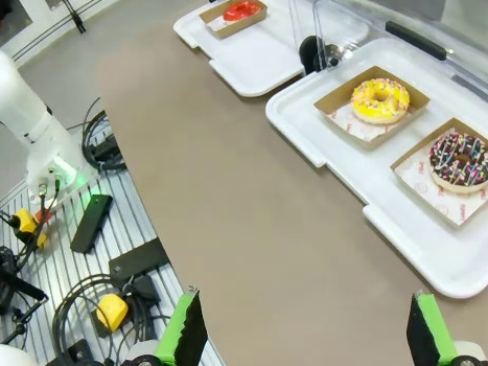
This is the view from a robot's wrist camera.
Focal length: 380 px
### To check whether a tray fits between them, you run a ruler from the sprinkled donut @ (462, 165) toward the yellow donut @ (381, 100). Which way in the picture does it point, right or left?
left

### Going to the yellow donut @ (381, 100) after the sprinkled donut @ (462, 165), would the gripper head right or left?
left

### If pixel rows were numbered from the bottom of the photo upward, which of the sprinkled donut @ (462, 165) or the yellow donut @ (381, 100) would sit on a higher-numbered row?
the yellow donut

